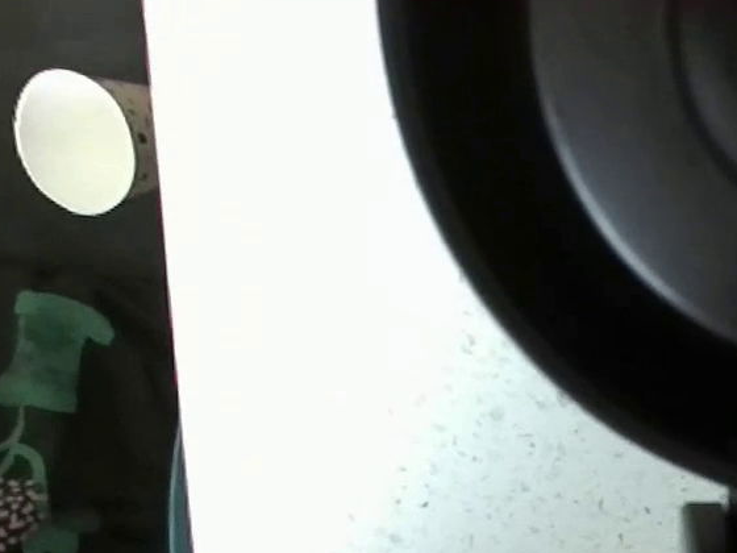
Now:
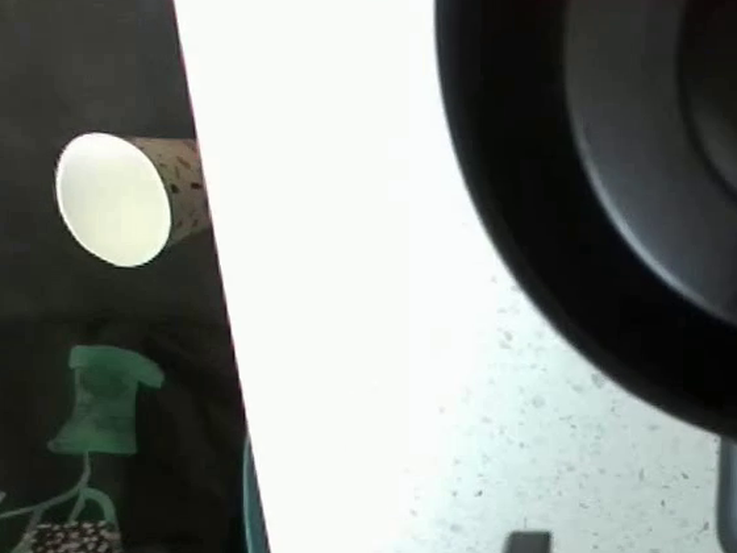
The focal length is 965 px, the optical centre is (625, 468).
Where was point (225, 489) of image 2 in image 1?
[167, 458]
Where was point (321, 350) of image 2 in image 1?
[266, 334]
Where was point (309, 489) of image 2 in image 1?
[241, 481]
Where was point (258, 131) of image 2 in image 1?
[217, 88]
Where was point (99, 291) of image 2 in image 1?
[53, 239]
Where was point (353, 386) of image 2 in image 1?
[297, 376]
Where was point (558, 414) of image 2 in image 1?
[517, 430]
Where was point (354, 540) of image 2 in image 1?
[285, 541]
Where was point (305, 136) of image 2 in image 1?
[268, 100]
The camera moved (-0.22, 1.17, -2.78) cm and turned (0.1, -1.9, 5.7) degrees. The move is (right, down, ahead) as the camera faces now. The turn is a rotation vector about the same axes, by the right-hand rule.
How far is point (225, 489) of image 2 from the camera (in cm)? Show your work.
Match in image 1: (167, 458)
Lens distortion: small
Without the rotation = (167, 458) rotated by (-0.1, 1.9, -5.7) degrees = (207, 503)
Disparity in x = 207 − 225 = -18 px
Pixels from centre = 207 − 625 = -418 px
Depth = (focal length × move right − pixels from centre × move ahead) ÷ disparity = (965 × (-0.22) − (-418) × (-2.78)) ÷ (-18) = (-212.3 − 1162.04) ÷ (-18) = -1374.34 ÷ (-18) = 76.4 cm
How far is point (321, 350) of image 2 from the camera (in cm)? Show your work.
Match in image 1: (266, 334)
Lens distortion: small
Without the rotation = (266, 334) rotated by (-0.1, 1.9, -5.7) degrees = (291, 372)
Disparity in x = 291 − 321 = -30 px
Pixels from centre = 291 − 625 = -334 px
Depth = (focal length × move right − pixels from centre × move ahead) ÷ disparity = (965 × (-0.22) − (-334) × (-2.78)) ÷ (-30) = (-212.3 − 928.52) ÷ (-30) = -1140.82 ÷ (-30) = 38.0 cm
